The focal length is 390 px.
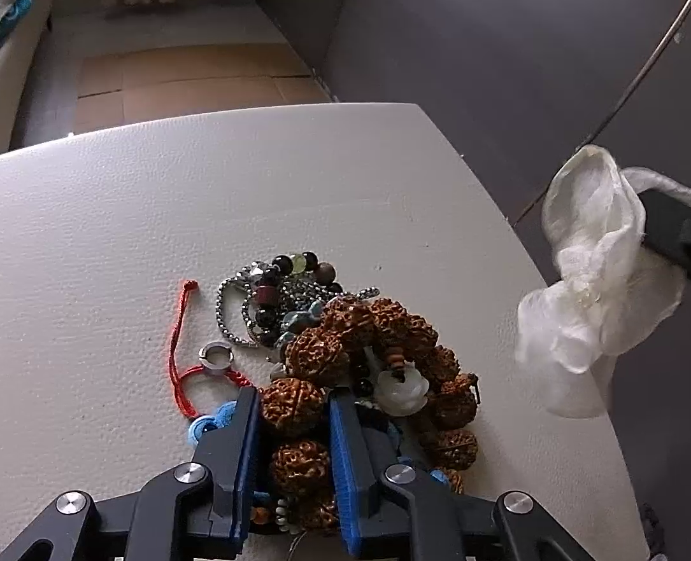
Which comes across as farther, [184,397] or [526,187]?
[526,187]

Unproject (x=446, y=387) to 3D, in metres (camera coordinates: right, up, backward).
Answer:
(0.034, -0.035, -0.125)

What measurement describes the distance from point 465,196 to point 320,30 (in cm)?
101.0

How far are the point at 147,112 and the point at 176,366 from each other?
0.89 m

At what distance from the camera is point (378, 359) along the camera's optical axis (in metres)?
0.12

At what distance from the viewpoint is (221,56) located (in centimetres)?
99.2

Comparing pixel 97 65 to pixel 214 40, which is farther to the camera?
pixel 214 40

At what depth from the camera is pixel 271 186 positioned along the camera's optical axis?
0.613 feet

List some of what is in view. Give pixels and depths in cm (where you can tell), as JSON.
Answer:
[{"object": "brown bead bracelet", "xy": [351, 364]}, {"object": "clear plastic bag", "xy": [594, 287]}, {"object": "small silver ring", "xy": [216, 357]}, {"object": "white table", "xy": [33, 236], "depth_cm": 13.2}, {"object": "red string", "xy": [175, 341]}]

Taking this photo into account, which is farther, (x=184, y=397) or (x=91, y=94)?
(x=91, y=94)

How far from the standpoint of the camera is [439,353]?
131mm

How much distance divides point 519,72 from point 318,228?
0.54 m

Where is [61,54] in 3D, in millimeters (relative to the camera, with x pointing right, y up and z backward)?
(-845, 731, -826)

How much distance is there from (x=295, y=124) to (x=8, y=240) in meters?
0.17

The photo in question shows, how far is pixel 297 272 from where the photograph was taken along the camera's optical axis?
0.486 ft

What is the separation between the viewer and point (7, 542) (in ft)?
0.23

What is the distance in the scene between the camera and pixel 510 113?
55.7cm

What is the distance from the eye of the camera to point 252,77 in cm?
97.3
